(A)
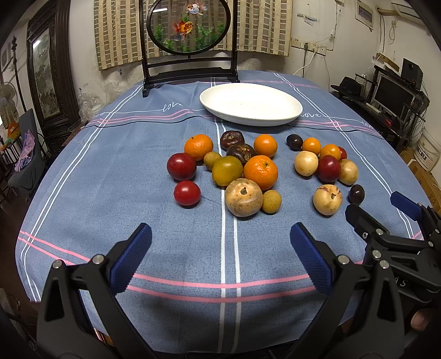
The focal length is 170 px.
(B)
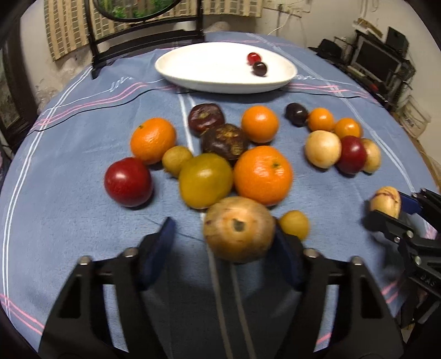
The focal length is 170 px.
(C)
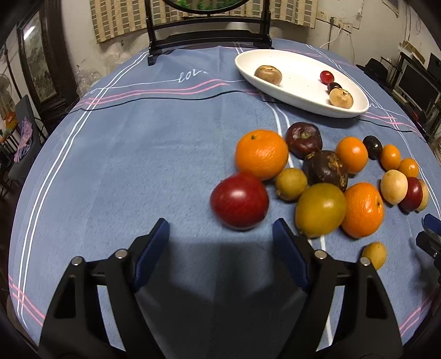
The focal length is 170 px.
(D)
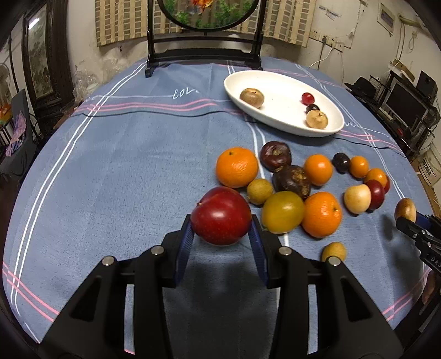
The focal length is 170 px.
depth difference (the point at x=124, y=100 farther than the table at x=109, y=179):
11.3 centimeters
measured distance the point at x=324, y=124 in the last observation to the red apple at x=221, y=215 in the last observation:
25.8 centimeters
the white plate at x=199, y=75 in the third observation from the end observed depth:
25.9 centimeters
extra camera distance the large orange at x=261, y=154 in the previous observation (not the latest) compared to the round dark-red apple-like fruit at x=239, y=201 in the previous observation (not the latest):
2.2 centimeters
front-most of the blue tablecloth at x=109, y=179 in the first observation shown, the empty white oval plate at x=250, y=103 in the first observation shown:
The blue tablecloth
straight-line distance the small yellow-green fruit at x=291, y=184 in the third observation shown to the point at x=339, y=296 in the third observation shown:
10.3 centimeters
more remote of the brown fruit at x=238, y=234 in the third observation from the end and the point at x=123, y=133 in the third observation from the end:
The point at x=123, y=133 in the third observation from the end
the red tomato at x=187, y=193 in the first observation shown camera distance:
19.3 centimeters
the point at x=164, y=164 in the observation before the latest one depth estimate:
15.7 centimeters
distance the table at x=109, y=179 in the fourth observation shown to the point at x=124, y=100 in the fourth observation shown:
21.0 centimeters
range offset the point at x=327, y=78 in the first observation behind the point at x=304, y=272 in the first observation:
96.8 centimeters
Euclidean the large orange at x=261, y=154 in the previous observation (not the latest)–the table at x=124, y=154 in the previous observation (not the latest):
14.4 centimeters
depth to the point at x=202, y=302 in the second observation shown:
9.0 centimeters
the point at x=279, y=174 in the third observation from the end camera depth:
11.1 centimeters
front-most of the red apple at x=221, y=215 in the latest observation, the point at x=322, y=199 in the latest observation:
The red apple at x=221, y=215 in the latest observation
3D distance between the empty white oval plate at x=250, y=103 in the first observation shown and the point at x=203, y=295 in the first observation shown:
43.2 centimeters
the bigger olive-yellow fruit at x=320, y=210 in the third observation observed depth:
9.6 centimeters
